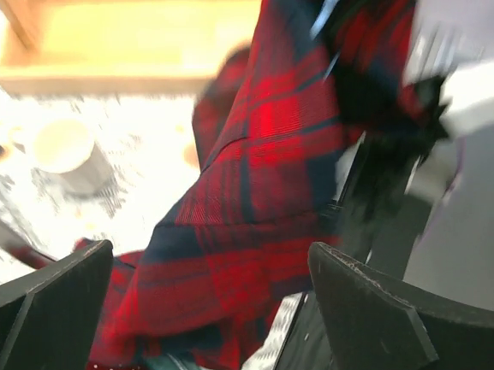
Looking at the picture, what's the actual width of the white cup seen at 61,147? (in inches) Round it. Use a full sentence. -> From the image, the width of the white cup seen at 61,147 is estimated at 3 inches.
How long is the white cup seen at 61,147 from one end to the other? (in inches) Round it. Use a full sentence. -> The true length of the white cup seen at 61,147, not its pixel size, is 5 inches.
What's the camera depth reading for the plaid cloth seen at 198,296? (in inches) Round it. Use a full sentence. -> The distance from the camera to the plaid cloth seen at 198,296 is 8 inches.
